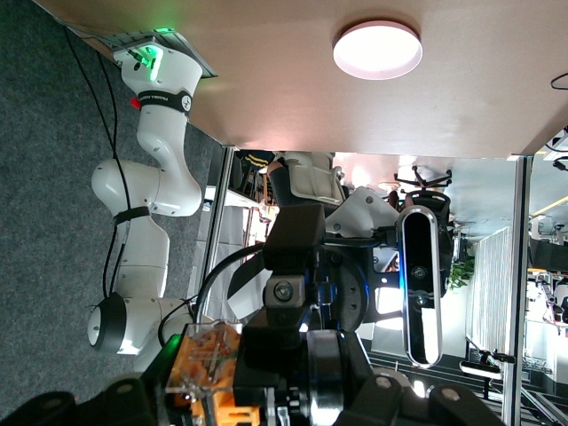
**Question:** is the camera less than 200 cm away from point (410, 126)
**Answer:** yes

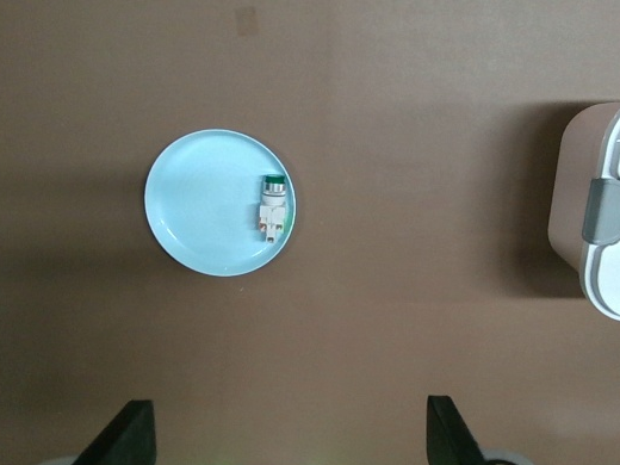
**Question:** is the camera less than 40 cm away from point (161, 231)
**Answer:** no

